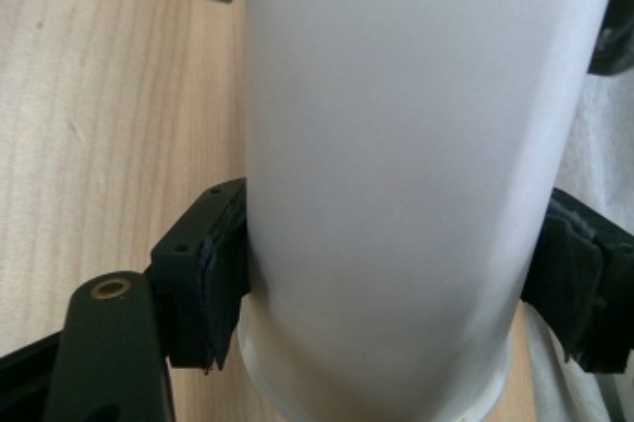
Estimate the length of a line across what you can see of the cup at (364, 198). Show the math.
Actual span ≈ 5.5 cm
Edges: (248, 197), (548, 202)
Span in the image = √((548 - 248)² + (202 - 197)²) = 300 px
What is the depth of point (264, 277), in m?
0.081
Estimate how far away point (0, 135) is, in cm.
13.0
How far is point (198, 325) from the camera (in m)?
0.069
